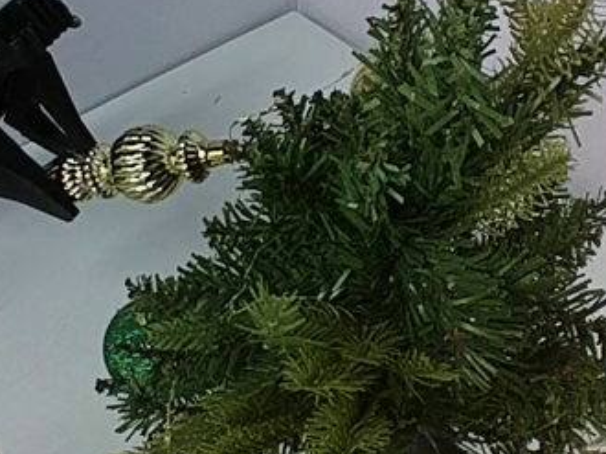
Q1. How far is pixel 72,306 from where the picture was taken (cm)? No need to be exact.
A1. It's 57 cm away.

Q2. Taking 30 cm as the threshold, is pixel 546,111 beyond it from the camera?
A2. No.

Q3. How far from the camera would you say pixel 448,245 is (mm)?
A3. Looks like 220 mm.

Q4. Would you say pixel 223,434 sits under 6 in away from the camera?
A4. No.

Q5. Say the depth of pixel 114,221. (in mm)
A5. 631 mm or so.

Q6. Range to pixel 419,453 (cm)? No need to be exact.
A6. Looks like 10 cm.

